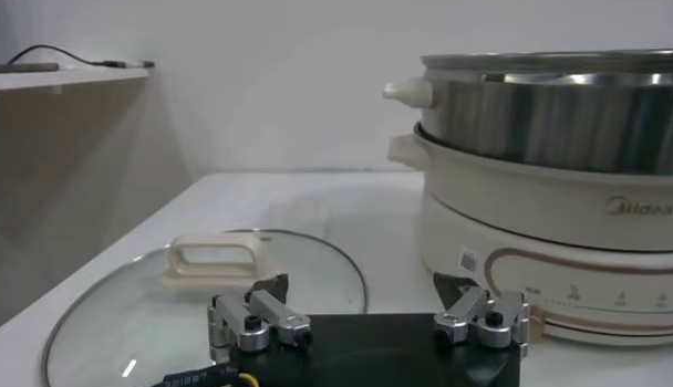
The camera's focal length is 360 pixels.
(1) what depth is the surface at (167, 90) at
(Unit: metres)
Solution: 0.722 metres
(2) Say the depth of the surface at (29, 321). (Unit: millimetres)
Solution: 345 millimetres
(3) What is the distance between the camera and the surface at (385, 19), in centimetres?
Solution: 63.8 centimetres
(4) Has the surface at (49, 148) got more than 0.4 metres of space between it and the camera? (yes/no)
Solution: yes
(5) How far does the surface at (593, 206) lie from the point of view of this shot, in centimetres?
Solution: 24.0 centimetres
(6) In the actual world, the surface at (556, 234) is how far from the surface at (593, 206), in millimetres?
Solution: 32 millimetres
